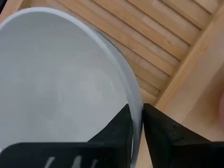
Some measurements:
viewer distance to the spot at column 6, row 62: 0.145 m
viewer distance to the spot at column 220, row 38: 0.213 m
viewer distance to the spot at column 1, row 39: 0.129 m
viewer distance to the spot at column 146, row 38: 0.214 m
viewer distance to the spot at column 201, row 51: 0.201 m
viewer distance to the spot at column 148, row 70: 0.219 m
